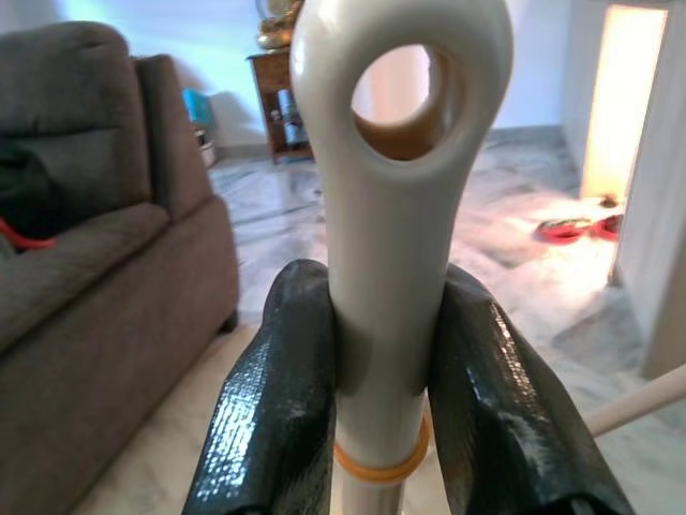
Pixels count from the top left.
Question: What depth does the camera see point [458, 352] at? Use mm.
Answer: 69

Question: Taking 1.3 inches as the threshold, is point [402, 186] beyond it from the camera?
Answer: Yes

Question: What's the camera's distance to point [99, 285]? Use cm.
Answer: 82.7

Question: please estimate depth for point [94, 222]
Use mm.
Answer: 868

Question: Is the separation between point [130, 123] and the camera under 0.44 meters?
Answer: No

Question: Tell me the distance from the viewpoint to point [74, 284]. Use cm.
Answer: 79.9

